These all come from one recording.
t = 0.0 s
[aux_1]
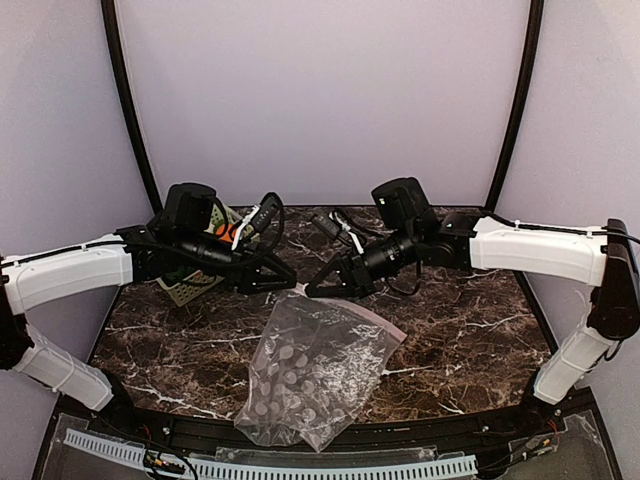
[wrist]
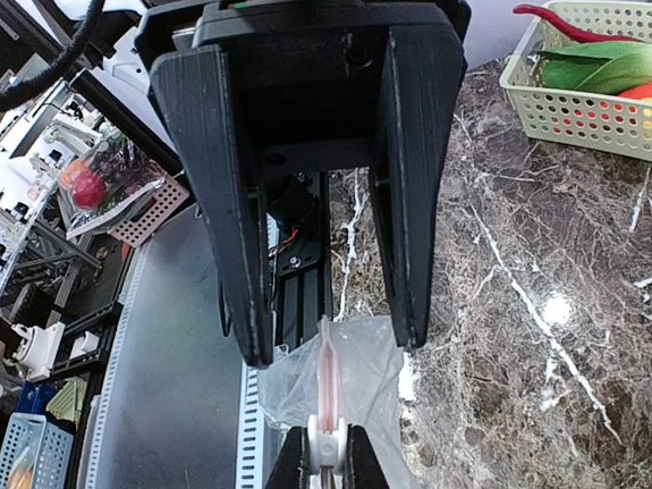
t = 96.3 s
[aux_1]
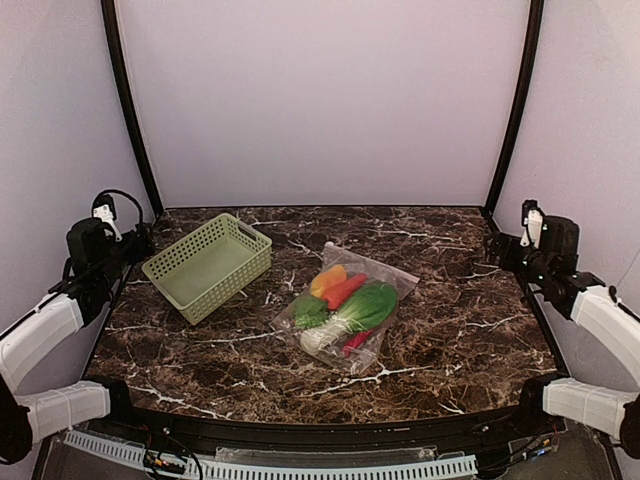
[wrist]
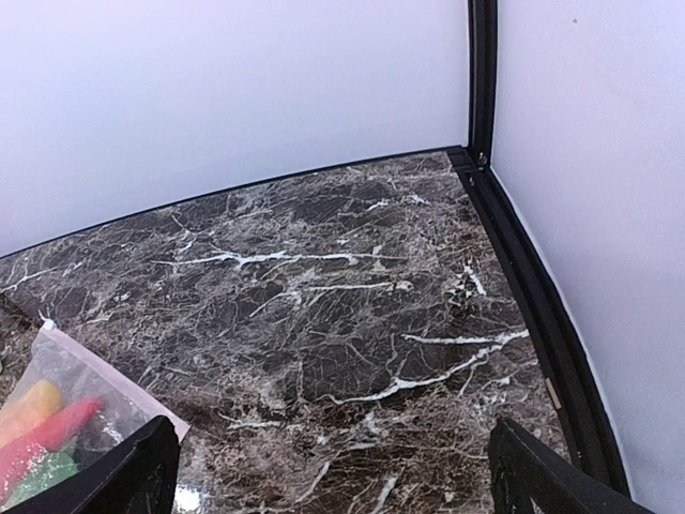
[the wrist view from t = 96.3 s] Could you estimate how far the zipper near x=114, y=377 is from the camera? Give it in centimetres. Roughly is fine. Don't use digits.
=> thirty-four centimetres
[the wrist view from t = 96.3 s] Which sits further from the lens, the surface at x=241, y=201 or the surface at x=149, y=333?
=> the surface at x=241, y=201
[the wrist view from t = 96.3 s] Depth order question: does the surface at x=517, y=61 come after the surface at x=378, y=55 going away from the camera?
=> no
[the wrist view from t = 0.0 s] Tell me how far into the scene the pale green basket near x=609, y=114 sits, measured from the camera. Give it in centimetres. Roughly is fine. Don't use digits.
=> twenty-nine centimetres
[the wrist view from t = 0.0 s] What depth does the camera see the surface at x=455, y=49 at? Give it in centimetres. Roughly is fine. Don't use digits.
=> nine centimetres
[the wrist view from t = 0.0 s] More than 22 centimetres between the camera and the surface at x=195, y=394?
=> yes
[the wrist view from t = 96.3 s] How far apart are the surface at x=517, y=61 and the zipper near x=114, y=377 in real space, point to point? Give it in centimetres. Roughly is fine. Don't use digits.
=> fifty-eight centimetres
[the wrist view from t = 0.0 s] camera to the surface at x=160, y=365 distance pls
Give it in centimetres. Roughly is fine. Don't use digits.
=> fifty-five centimetres
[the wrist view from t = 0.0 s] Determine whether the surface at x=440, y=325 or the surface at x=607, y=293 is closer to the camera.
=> the surface at x=607, y=293
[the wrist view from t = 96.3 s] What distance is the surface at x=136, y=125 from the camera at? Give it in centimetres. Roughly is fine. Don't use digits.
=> forty-six centimetres
